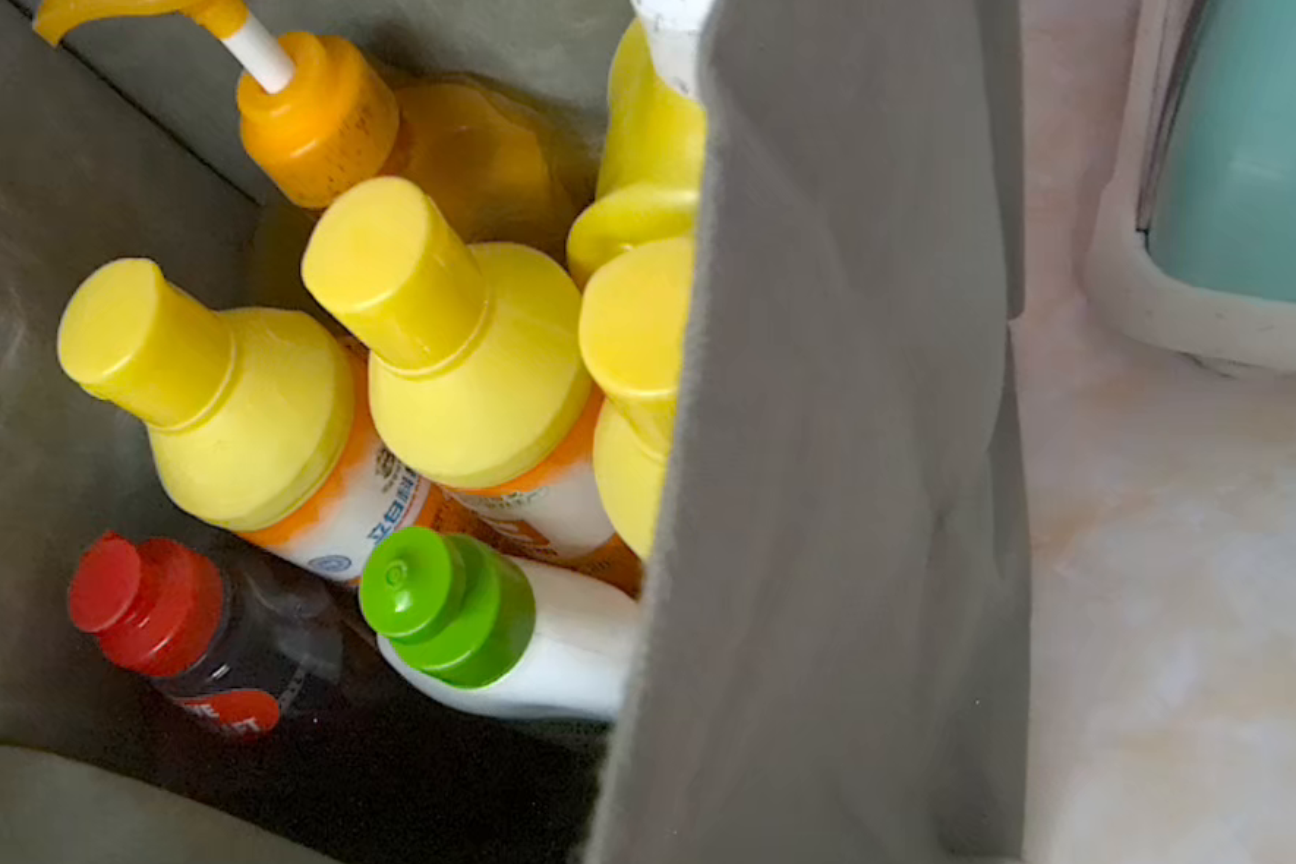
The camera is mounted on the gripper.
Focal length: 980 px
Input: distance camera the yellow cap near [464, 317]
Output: It's roughly 20.1 centimetres from the lens.
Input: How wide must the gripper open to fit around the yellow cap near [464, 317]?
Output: roughly 4.6 centimetres
